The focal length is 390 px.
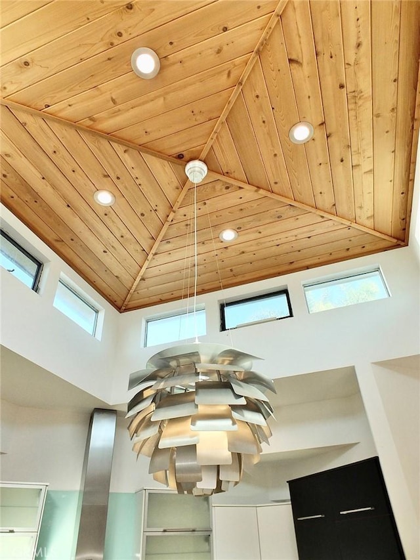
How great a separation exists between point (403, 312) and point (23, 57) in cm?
346

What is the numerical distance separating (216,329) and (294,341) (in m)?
0.85

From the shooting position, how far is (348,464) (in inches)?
131

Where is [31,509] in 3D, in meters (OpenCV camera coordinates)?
(-1.49, 1.92, 3.24)

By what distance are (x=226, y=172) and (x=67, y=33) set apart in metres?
1.50

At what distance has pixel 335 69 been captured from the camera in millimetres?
2502

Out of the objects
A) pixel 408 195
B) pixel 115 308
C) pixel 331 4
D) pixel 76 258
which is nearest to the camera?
pixel 331 4

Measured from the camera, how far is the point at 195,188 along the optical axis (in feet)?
10.9

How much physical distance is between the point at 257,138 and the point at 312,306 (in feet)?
5.86

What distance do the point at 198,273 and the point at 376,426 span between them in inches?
88.1

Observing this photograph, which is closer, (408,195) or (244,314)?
(408,195)

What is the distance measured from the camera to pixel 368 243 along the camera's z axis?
3.83m

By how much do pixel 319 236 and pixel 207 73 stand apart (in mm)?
1901

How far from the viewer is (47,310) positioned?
346 centimetres

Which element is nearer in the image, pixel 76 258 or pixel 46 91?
pixel 46 91

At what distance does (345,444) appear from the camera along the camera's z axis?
11.9 feet

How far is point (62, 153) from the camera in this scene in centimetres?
295

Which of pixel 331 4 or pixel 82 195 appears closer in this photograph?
pixel 331 4

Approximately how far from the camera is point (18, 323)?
3.06 m

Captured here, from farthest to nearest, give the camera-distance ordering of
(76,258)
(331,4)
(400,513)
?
(76,258), (400,513), (331,4)

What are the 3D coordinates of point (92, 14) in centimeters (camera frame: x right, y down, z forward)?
(-67, -152, 221)

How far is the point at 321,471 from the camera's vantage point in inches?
149

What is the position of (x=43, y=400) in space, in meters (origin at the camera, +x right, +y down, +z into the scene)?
(-1.63, 1.18, 3.79)
